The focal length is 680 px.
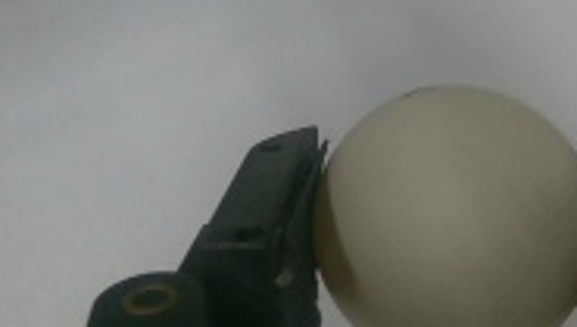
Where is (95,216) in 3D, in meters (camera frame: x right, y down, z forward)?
(-0.065, 0.018, 0.245)

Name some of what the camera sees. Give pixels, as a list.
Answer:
- off-white ball (456, 228)

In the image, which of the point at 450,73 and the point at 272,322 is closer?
the point at 272,322

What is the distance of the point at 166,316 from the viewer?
0.229 ft

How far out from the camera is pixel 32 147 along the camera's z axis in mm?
248

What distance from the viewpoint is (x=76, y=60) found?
0.255m

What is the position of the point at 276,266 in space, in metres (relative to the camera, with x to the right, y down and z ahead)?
(-0.001, 0.012, 0.078)

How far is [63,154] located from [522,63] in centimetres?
17.7

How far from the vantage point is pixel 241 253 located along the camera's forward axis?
0.076 meters

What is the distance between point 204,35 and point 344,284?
0.185m

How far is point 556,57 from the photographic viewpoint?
10.57 inches

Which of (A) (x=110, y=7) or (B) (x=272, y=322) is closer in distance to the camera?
(B) (x=272, y=322)

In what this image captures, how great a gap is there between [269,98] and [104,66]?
60 mm

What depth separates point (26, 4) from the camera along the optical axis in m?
0.258

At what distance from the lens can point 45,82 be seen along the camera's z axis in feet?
0.830

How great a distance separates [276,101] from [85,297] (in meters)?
0.094

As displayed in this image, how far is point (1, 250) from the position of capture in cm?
24.1
